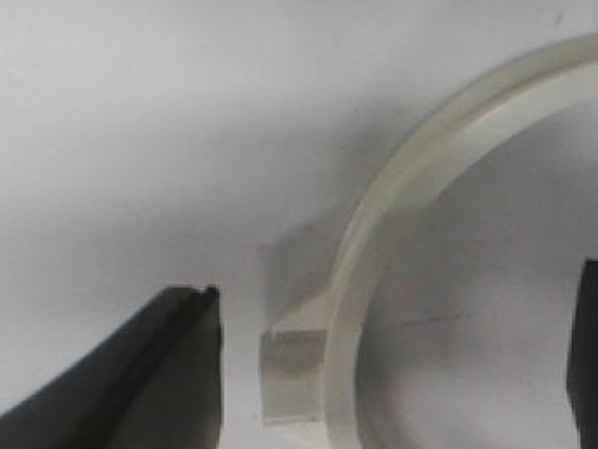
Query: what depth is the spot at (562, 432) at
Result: 187 mm
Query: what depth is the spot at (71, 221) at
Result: 173 mm
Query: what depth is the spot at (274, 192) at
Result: 170 mm
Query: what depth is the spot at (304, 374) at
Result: 168 mm
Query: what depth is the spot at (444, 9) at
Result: 157 mm
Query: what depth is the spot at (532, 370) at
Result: 182 mm
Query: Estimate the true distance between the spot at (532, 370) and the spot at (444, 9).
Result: 79 mm
